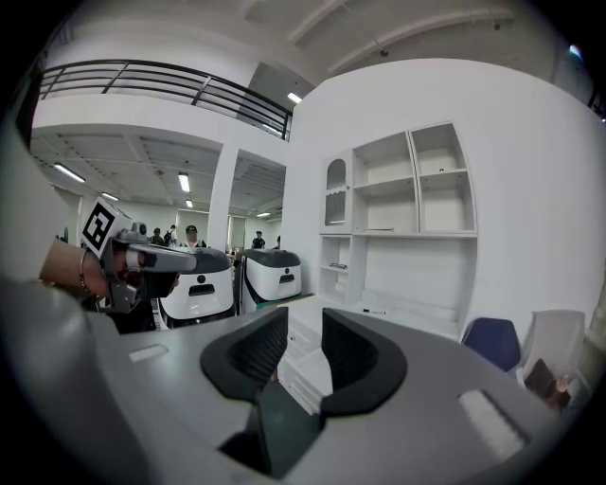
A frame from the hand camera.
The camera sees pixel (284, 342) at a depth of 95 mm.
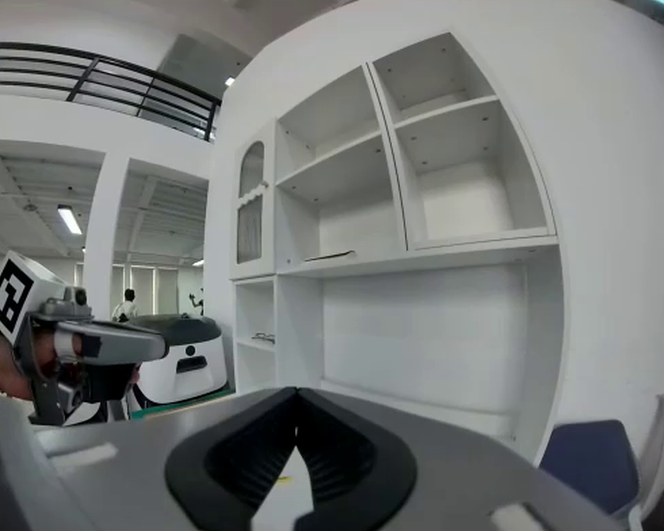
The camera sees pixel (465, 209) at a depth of 572 mm.
